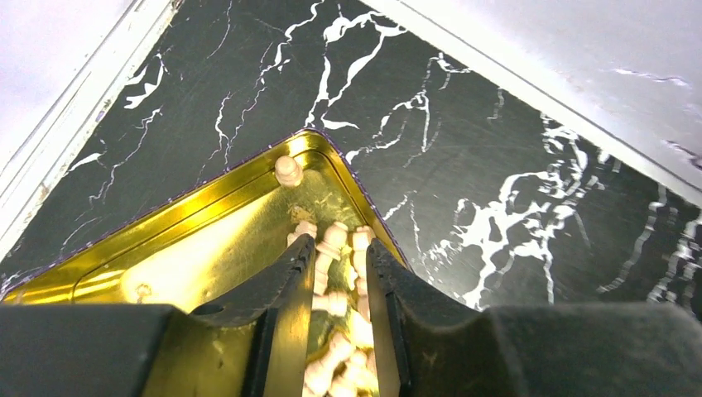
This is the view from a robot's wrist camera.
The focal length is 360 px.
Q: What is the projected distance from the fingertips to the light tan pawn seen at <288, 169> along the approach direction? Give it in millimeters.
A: 65 mm
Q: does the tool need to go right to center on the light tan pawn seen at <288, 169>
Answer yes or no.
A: No
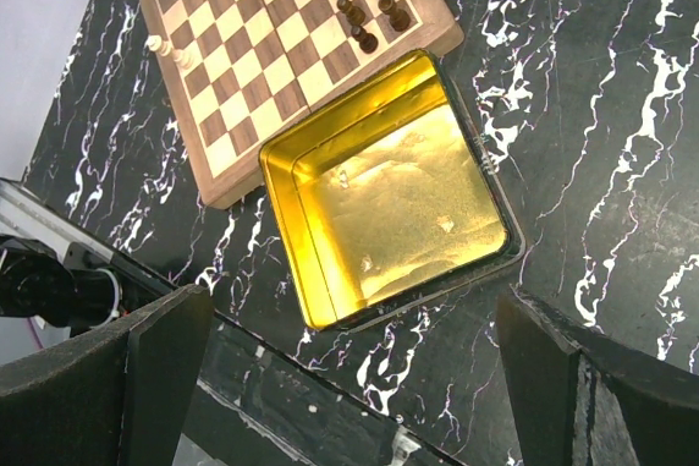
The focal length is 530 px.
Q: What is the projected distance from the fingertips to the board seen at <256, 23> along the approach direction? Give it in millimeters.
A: 408 mm
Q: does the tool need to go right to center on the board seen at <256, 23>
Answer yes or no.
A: No
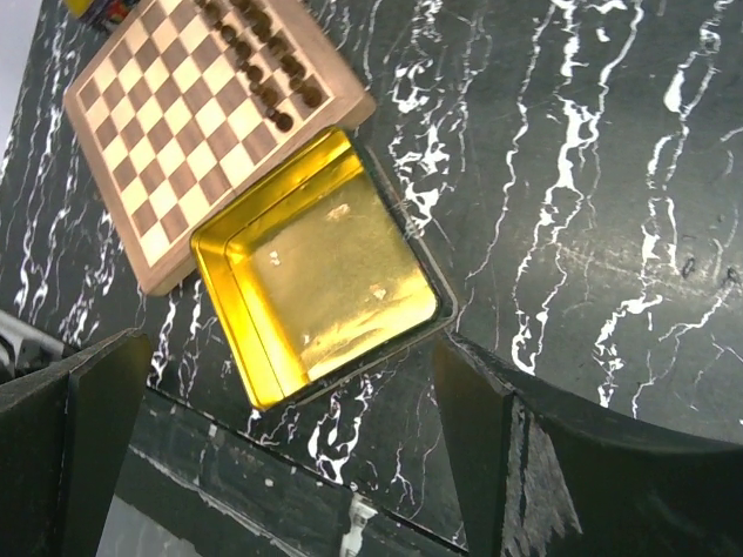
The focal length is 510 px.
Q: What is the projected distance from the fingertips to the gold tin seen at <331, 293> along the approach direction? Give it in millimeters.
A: 187 mm
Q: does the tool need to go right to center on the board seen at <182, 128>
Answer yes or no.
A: No
